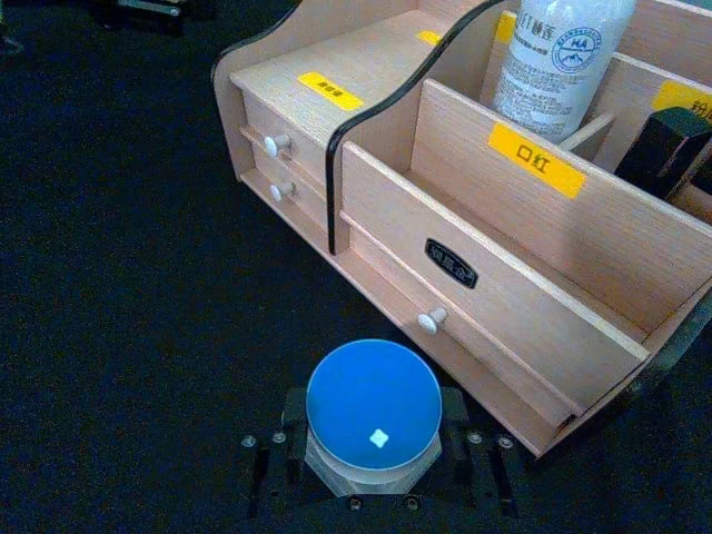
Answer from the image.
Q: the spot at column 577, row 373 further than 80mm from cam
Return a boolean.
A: true
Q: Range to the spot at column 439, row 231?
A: about 195mm
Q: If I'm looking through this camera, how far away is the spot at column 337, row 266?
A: about 278mm
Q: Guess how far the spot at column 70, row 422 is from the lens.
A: about 219mm
